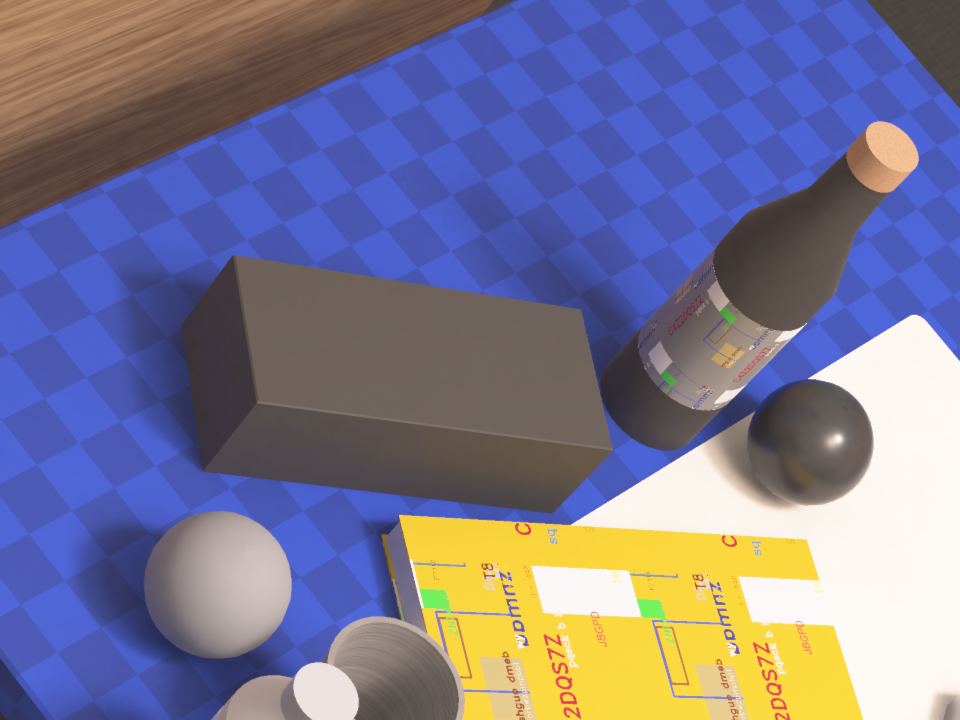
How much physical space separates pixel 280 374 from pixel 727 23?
0.518 meters

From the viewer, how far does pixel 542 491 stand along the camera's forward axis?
1598mm

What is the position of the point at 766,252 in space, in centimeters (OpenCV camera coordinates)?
(14.1, -5.3, 157.6)

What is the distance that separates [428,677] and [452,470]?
0.157 meters

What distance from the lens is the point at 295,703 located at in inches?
52.06

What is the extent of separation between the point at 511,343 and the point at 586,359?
0.043 m

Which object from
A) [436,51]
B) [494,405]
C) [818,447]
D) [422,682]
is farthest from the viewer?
[436,51]

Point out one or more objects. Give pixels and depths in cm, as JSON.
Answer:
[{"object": "box", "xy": [392, 387], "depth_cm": 152.8}, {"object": "ball", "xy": [217, 585], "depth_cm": 141.7}]

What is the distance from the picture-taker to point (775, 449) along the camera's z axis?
65.48 inches

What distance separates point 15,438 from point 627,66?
0.510m

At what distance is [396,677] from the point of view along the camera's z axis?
1.446 metres

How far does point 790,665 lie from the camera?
161.2 centimetres

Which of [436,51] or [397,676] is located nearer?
[397,676]

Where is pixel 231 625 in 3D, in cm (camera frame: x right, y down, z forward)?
(-11.0, 11.8, 142.2)

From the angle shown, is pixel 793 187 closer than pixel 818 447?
No

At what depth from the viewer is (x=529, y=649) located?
1.535 meters

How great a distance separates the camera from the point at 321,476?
5.080 ft

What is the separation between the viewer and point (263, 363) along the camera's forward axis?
1497 millimetres
